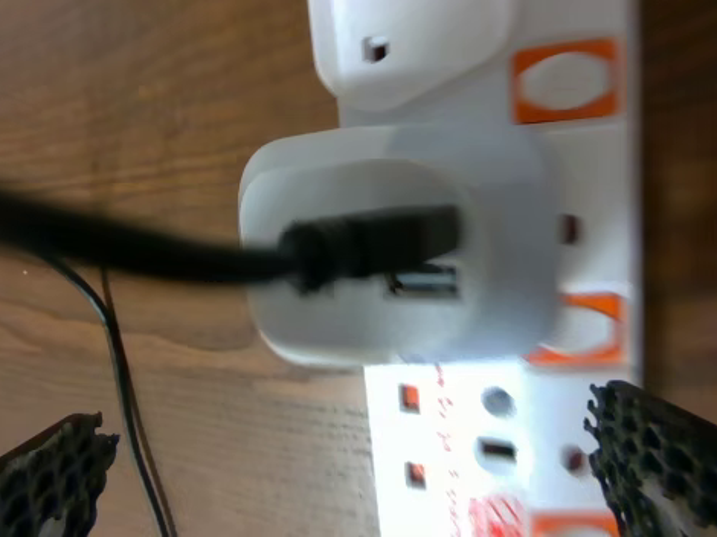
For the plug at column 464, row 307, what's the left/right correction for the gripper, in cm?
For the plug at column 464, row 307: 2.4cm right.
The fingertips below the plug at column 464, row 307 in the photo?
Yes.
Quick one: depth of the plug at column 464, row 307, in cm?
Maybe 8.6cm.
